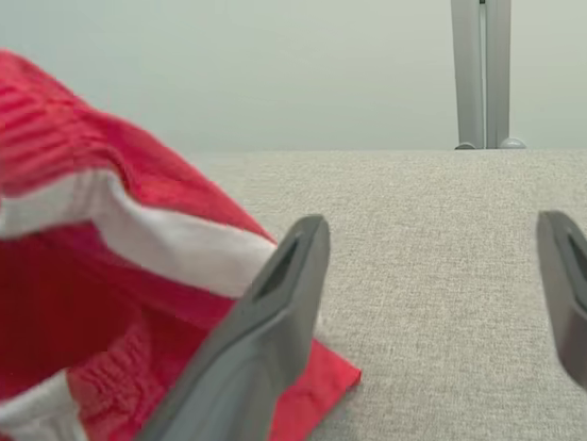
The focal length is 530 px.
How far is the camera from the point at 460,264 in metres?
0.289

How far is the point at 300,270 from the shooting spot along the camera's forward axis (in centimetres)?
9.3

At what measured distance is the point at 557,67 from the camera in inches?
24.46

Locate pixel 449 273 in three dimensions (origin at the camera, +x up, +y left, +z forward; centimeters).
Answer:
(-3.0, -8.7, 28.5)

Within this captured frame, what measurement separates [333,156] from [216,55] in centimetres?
40.6

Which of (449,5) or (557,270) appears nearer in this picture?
(557,270)

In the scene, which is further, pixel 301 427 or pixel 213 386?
pixel 301 427

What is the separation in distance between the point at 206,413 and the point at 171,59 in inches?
32.28

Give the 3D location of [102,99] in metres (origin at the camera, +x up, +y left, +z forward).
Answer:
(0.196, 0.301, 0.919)

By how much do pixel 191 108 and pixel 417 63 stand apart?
1.210 feet

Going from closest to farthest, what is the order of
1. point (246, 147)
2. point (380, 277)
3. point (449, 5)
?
1. point (380, 277)
2. point (449, 5)
3. point (246, 147)

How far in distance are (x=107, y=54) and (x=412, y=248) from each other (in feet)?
2.328

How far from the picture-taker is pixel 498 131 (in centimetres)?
70.4

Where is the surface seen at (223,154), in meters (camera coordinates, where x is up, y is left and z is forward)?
(0.062, 0.063, 0.518)

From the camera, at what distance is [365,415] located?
22.6cm

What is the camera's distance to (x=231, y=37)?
768 mm

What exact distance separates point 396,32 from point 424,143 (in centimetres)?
16.6

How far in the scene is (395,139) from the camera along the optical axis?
2.501 ft

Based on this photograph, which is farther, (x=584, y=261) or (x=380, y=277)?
(x=380, y=277)

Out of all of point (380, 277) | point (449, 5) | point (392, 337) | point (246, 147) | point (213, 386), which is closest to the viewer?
point (213, 386)

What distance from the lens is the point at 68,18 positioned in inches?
33.60

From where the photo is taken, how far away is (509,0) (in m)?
0.601

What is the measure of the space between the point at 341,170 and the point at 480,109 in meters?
0.358
